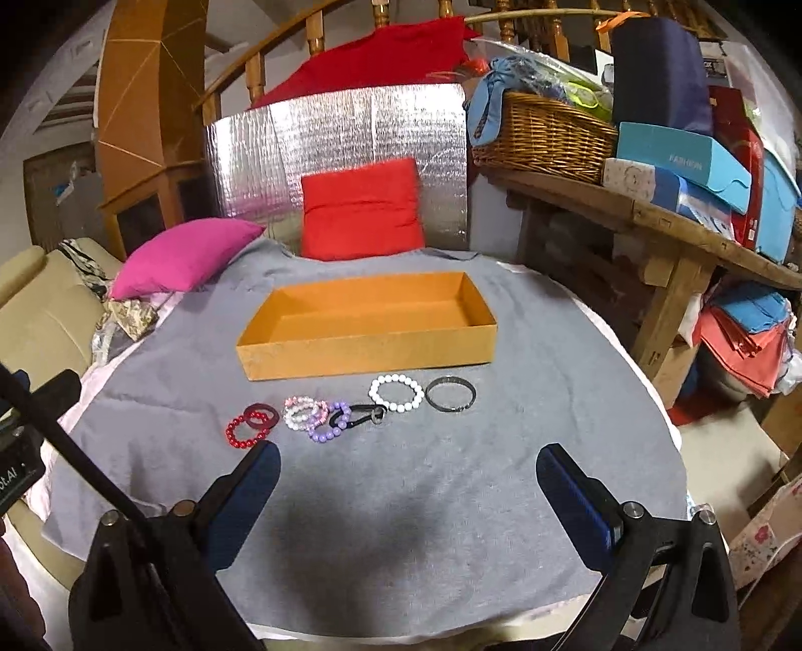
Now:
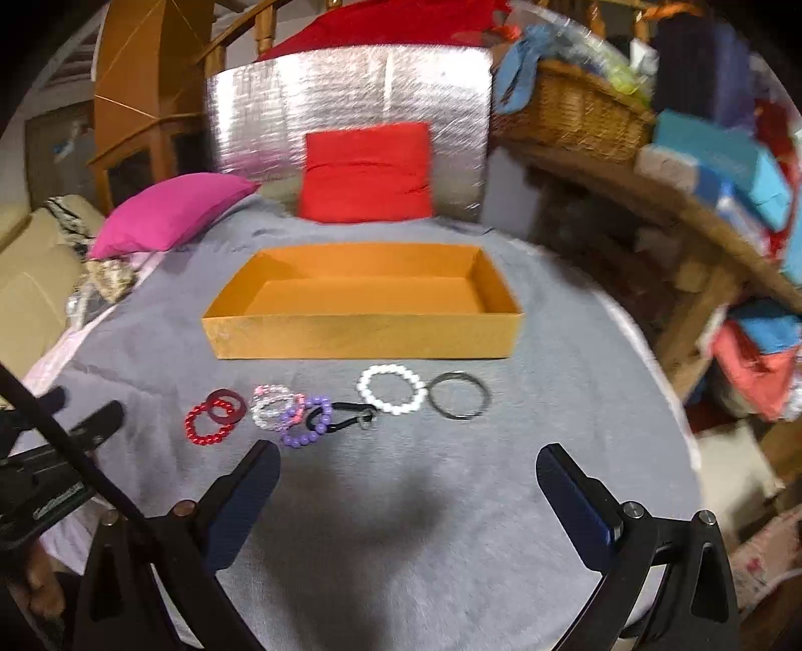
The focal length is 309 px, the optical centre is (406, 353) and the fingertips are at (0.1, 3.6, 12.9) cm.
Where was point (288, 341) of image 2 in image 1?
[308, 362]
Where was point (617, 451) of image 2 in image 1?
[593, 433]
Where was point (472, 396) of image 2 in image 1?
[462, 394]
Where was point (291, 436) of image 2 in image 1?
[319, 433]
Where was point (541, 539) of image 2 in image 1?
[526, 500]
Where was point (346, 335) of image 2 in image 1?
[355, 354]
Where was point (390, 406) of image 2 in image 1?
[396, 406]
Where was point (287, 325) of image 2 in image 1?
[306, 349]
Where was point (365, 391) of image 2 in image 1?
[375, 396]
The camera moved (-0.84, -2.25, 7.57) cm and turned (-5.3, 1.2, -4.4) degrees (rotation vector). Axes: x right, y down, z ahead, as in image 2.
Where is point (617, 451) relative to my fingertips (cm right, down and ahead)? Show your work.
Match in image 1: (593, 433)
Lens distortion: too large to triangulate
Estimated depth ≈ 24.9 cm
Right of the camera ≈ 21.5 cm
Down from the camera ≈ 10.1 cm
Offset = (right, down, depth) - fingertips = (21.5, 10.1, 24.9) - (0.1, 3.6, 12.9) = (21.4, 6.5, 12.0) cm
Is that point where the fingertips would close? no
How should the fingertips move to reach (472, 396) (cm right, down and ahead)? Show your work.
Match in image 1: (462, 394)
Lens distortion: small
With the camera's turn undone = (462, 394) rotated by (5.3, -1.2, 4.4) degrees = (453, 369)
Disparity in y = 369 - 396 = -27 px
Pixels from centre = 369 - 353 = 16 px
Depth = (focal length · move down - pixels from centre · move ahead) / disparity = (309 · (-2.25) - 16 · 7.57) / (-27) = (-695.25 - 121.12) / (-27) = -816.37 / (-27) = 30.2 cm
Right of the camera ≈ 6.6 cm
Down from the camera ≈ 4.3 cm
Offset = (right, down, depth) - fingertips = (6.6, 4.3, 30.2) - (0.1, 3.6, 12.9) = (6.5, 0.7, 17.3) cm
Is that point where the fingertips would close? no
